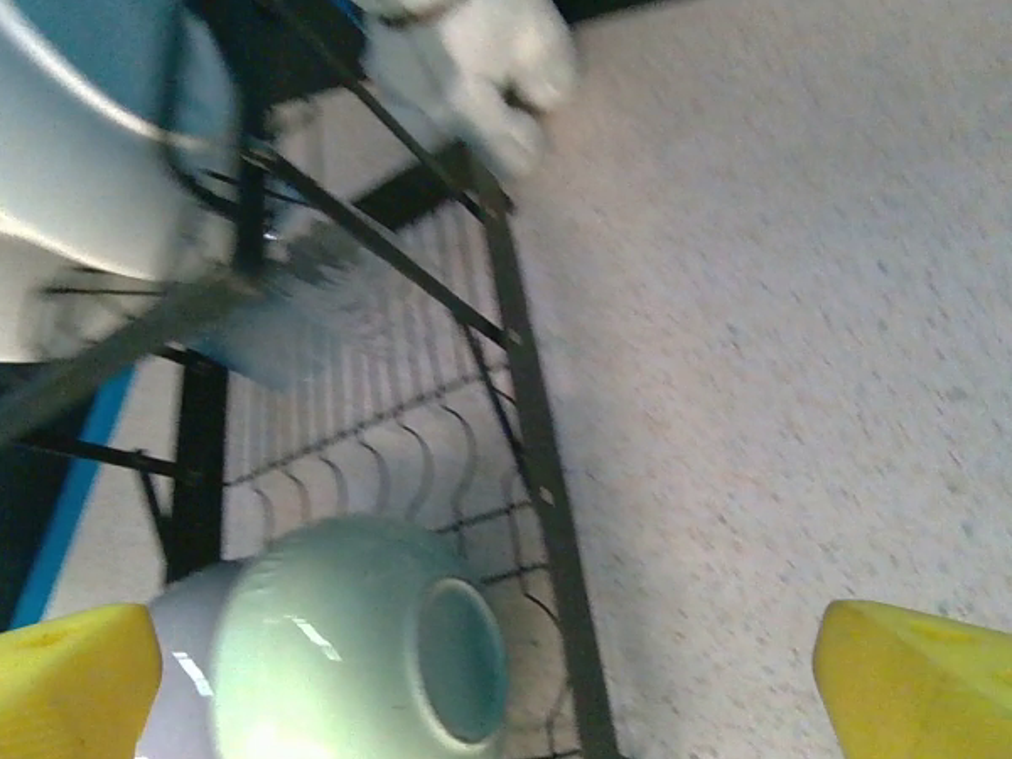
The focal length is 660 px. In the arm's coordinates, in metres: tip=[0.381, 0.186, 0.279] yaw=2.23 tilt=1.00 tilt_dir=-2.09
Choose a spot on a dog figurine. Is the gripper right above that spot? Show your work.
Dog figurine: at (469, 56)
Going straight down, the gripper lands at: (782, 672)
Error right in the picture ≈ -0.108 m
Error up in the picture ≈ 0.372 m
Picture right, in the arm's axes = (cos(yaw), sin(yaw)) = (cos(2.23), sin(2.23)) = (-0.612, 0.790)
Picture up, in the arm's axes = (-sin(yaw), cos(yaw)) = (-0.790, -0.612)
Move = error right * picture right + error up * picture up = -0.108 * (-0.612, 0.790) + 0.372 * (-0.790, -0.612) = (-0.228, -0.313) m
Target = tip + move = (0.381, 0.186) + (-0.228, -0.313) = (0.153, -0.127) m
Distance to move = sqrt((-0.228)^2 + (-0.313)^2) = 0.387 m
Lined up (within 0.02 m)? 0.387 >= 0.02, so no
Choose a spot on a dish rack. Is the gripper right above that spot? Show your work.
Dish rack: at (425, 427)
Going straight down, the gripper lands at: (782, 672)
Error right in the picture ≈ -0.186 m
Error up in the picture ≈ 0.152 m
Picture right, in the arm's axes = (cos(yaw), sin(yaw)) = (cos(2.23), sin(2.23)) = (-0.612, 0.790)
Picture up, in the arm's axes = (-sin(yaw), cos(yaw)) = (-0.790, -0.612)
Move = error right * picture right + error up * picture up = -0.186 * (-0.612, 0.790) + 0.152 * (-0.790, -0.612) = (-0.006, -0.240) m
Target = tip + move = (0.381, 0.186) + (-0.006, -0.240) = (0.375, -0.054) m
Distance to move = sqrt((-0.006)^2 + (-0.240)^2) = 0.240 m
Lined up (within 0.02 m)? 0.240 >= 0.02, so no
